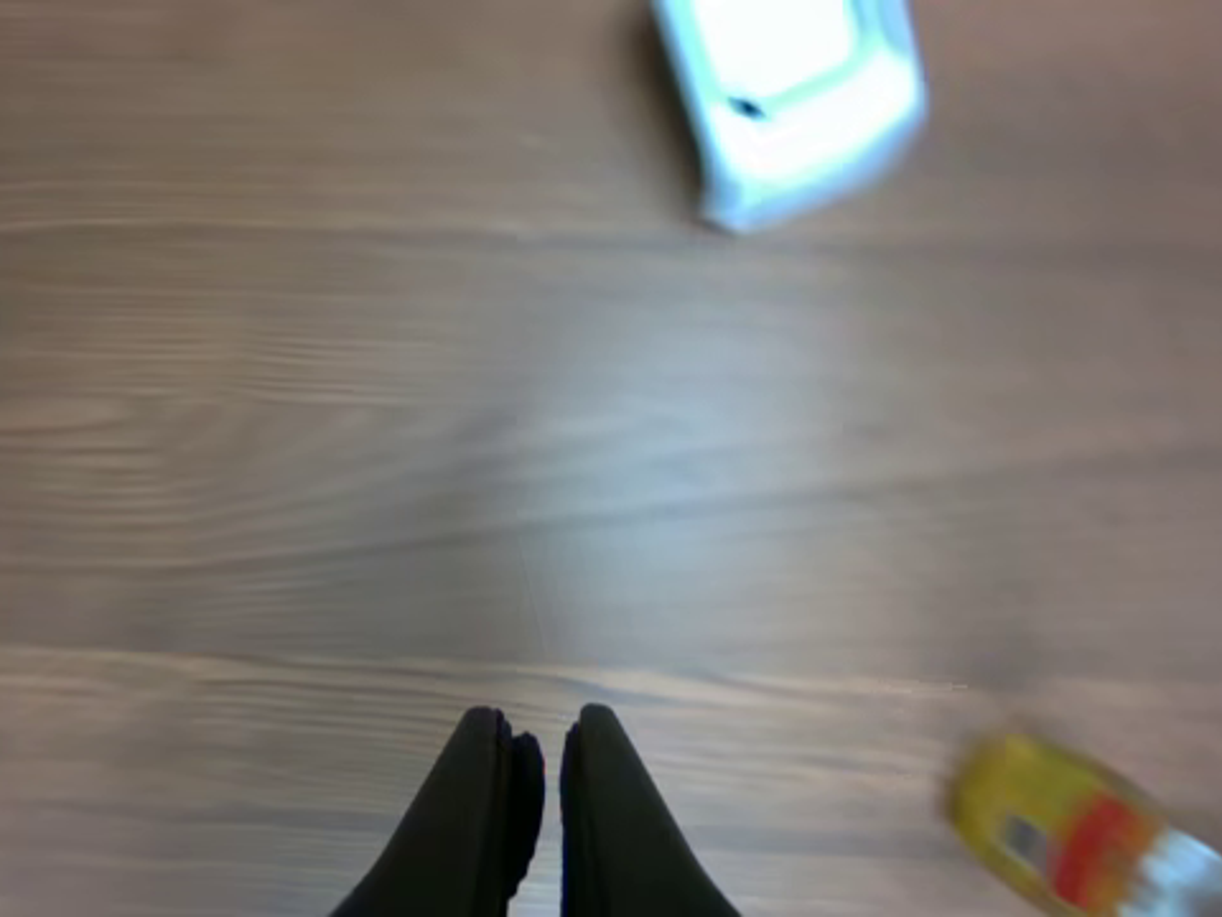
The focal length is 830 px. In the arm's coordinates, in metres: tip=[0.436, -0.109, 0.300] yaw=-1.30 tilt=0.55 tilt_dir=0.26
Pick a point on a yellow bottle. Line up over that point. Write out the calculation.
Yellow bottle: pixel (1057, 824)
Where the gripper would land: (509, 588)
Offset right in the picture ≈ 0.224 m
Offset up in the picture ≈ -0.088 m
Picture right, in the arm's axes = (cos(yaw), sin(yaw)) = (cos(-1.30), sin(-1.30)) = (0.267, -0.964)
Picture up, in the arm's axes = (-sin(yaw), cos(yaw)) = (0.964, 0.267)
Move = offset right × picture right + offset up × picture up = 0.224 × (0.267, -0.964) + (-0.088) × (0.964, 0.267) = (-0.025, -0.239) m
Target = tip + move = (0.436, -0.109) + (-0.025, -0.239) = (0.411, -0.348) m
Distance to move = √((-0.025)² + (-0.239)²) = 0.240 m
Lined up to begin with (within 0.02 m)? 0.240 ≥ 0.02, so no
